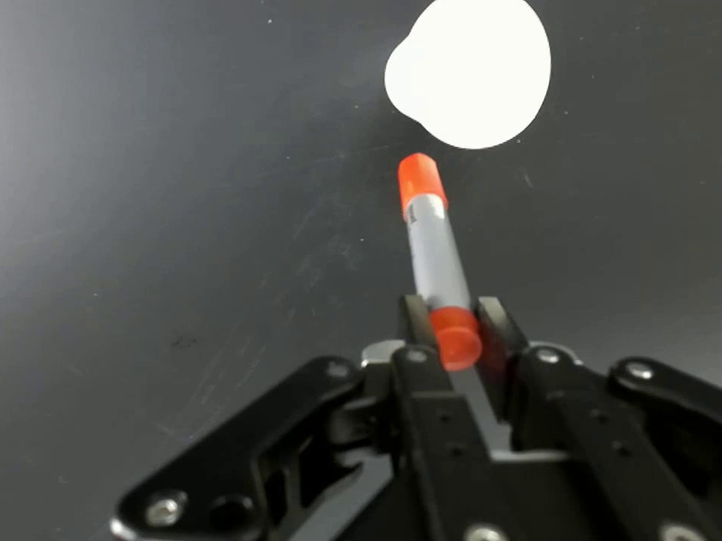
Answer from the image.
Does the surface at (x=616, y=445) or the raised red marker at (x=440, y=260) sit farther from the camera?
The raised red marker at (x=440, y=260).

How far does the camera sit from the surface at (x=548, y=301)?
~50.8 cm.

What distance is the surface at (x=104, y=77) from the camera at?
~38.2 cm.

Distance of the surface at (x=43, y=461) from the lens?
~45.3 cm.

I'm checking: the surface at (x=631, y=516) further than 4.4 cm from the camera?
Yes.

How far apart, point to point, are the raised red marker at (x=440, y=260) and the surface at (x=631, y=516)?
~12.3 cm.

